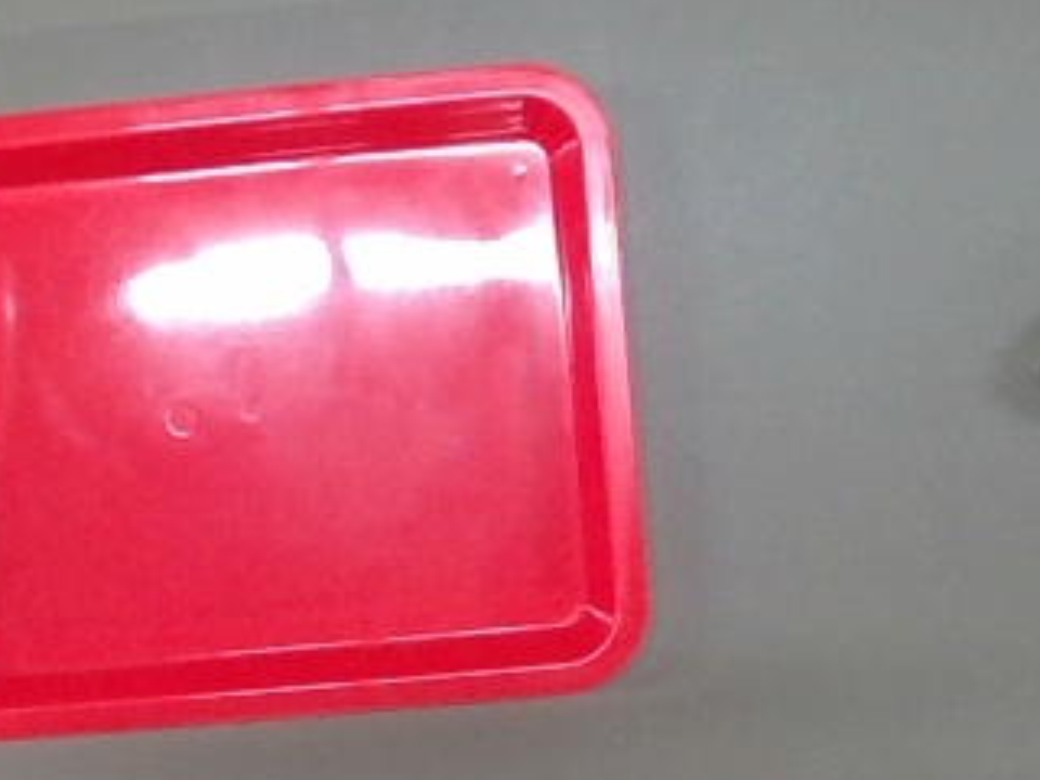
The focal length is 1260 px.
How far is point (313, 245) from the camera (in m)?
0.55
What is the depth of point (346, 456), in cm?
55.6
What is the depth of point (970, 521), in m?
0.56
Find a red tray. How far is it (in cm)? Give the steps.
Location: (229, 115)
Edge pixels: (211, 94), (268, 719)
Size in pixels = √((268 − 211)² + (719 − 94)²) = 628 px
Physical size ≈ 26.1 cm
Depth = focal length × physical size ÷ size in pixels = 1260 × 26.1 ÷ 628 = 52.4 cm
